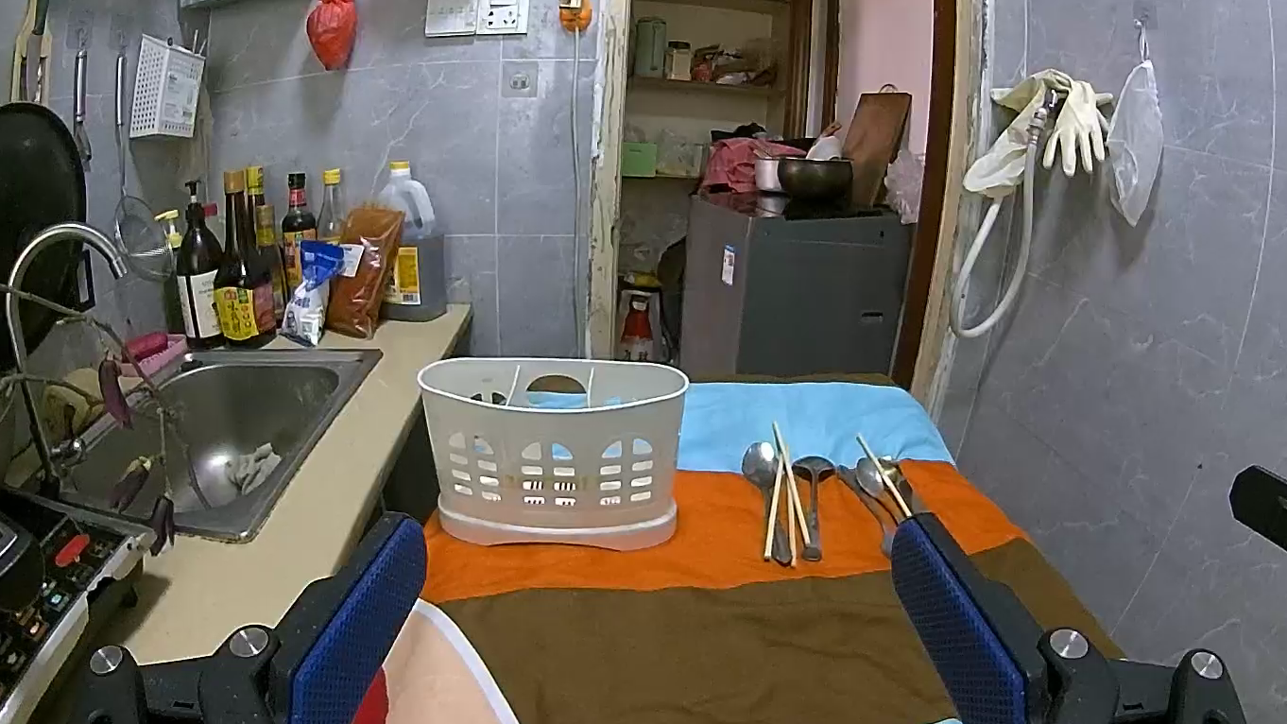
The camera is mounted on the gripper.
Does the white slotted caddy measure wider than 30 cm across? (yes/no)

No.

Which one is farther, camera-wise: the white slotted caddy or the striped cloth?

the white slotted caddy

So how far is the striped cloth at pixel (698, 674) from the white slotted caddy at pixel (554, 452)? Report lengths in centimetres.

Around 17.3 cm, point to point.

